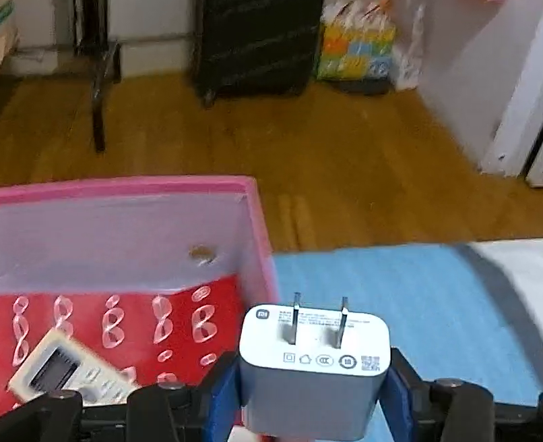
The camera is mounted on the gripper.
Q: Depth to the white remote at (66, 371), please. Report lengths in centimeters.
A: Its depth is about 30.5 cm.
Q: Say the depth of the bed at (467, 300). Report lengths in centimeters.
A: About 42.4 cm from the camera.
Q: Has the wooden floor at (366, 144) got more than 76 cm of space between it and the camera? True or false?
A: true
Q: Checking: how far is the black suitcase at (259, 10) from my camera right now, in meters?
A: The black suitcase at (259, 10) sits about 1.322 m away.
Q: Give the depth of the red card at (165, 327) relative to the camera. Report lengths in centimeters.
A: About 35.7 cm from the camera.
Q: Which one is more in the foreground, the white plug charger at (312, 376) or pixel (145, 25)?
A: The nearer one is the white plug charger at (312, 376).
